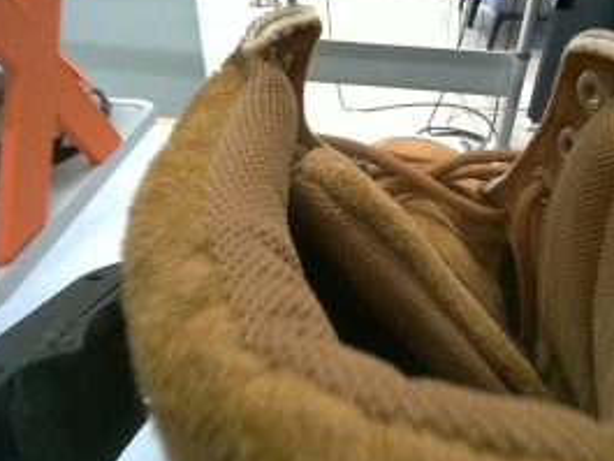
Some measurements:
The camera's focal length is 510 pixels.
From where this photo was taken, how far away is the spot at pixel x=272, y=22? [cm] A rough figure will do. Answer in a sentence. The spot at pixel x=272, y=22 sits 8 cm from the camera.
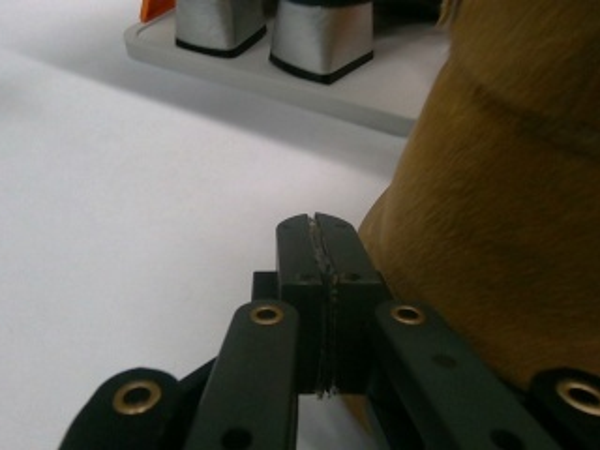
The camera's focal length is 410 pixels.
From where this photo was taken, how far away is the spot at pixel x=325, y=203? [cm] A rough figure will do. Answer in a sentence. The spot at pixel x=325, y=203 sits 19 cm from the camera.
